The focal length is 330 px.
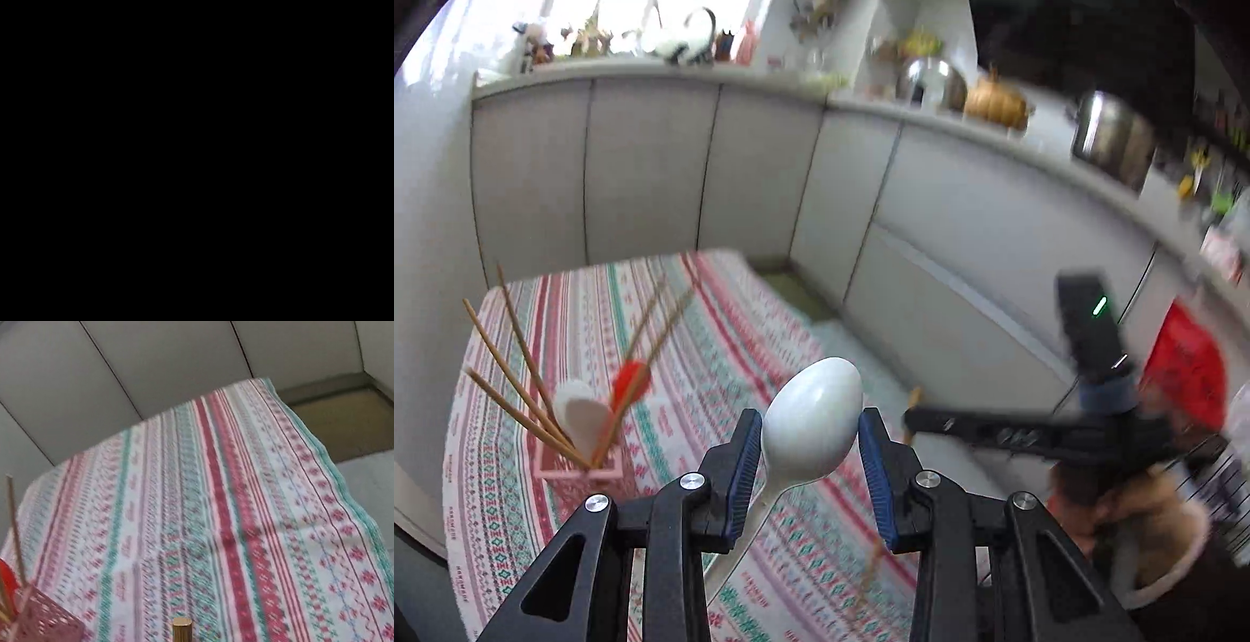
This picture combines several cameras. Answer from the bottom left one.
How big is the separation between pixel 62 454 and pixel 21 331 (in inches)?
20.15

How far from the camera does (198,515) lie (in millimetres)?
418

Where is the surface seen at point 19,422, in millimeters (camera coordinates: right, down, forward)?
(-641, -259, 1078)

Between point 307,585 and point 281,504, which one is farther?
point 281,504

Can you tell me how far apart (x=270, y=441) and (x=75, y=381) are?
0.798 meters

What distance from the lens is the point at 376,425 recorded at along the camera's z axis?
925 millimetres

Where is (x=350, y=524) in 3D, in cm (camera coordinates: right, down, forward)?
(15.8, 3.6, 30.9)

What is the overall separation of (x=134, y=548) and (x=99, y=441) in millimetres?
838

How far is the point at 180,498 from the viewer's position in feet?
1.510

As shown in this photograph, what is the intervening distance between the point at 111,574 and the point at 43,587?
0.138 m

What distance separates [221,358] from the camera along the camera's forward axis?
3.365 ft

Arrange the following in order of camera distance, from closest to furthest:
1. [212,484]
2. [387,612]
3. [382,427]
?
[387,612]
[212,484]
[382,427]

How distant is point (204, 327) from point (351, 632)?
3.127ft

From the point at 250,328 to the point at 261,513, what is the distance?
80.3 cm

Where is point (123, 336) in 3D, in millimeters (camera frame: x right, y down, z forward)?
(-217, -475, 950)

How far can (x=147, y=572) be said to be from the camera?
1.214ft

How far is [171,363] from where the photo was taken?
102.3 cm

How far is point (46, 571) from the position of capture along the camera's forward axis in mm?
466

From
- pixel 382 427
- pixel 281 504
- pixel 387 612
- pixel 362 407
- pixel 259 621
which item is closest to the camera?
pixel 387 612

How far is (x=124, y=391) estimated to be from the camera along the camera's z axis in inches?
42.12

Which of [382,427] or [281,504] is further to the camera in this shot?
[382,427]

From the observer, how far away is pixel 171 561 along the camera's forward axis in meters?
0.368

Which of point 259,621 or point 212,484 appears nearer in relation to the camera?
point 259,621
